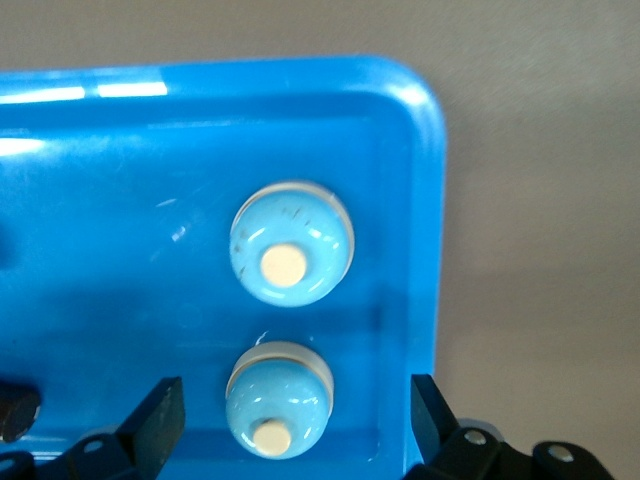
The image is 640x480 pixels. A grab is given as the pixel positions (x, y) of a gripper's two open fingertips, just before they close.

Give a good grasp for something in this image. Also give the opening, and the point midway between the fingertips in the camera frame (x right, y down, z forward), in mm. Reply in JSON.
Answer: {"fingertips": [[216, 204], [370, 271]], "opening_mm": 85, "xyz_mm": [-14, -2, 197]}

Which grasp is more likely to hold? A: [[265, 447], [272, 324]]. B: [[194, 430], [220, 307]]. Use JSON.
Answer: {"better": "A", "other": "misses"}

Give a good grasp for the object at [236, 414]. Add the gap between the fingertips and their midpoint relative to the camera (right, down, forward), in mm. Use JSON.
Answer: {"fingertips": [[204, 371], [356, 407]], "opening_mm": 89, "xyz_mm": [-24, 85, 221]}

